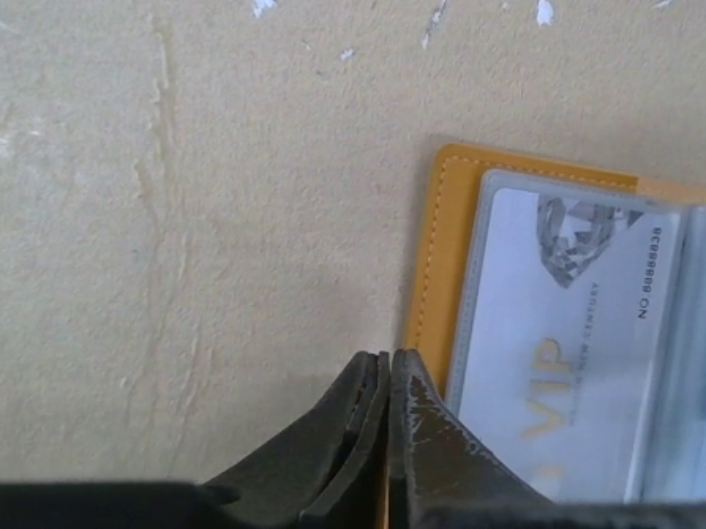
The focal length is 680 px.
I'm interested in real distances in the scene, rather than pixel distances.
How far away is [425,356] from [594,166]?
6.8 centimetres

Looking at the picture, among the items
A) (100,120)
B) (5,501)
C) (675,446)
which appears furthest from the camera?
(675,446)

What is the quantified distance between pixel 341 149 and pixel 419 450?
93 millimetres

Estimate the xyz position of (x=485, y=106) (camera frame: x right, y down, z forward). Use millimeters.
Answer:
(34, -40, 169)

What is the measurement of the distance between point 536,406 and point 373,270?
55 millimetres

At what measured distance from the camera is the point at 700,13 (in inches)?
6.99

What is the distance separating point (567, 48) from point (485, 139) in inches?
1.32

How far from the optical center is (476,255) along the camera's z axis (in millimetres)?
165

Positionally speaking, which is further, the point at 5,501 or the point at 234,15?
the point at 234,15

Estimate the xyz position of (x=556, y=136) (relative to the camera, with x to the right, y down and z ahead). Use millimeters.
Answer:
(54, -34, 174)

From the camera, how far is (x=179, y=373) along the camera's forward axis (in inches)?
6.45

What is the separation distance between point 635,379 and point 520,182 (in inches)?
2.46

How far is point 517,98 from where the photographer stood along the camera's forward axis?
171 millimetres

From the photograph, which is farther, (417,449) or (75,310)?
(75,310)

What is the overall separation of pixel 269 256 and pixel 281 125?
31mm

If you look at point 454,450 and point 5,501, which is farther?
point 454,450

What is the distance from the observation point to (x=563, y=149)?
0.17 m

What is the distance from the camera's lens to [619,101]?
0.577ft

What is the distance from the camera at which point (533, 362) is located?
0.557 ft

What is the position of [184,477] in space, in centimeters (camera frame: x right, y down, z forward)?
(-3.9, 5.0, 16.7)

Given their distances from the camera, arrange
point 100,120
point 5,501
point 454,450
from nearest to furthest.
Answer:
point 5,501
point 454,450
point 100,120

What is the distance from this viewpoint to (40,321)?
0.515 ft

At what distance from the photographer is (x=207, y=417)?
166mm
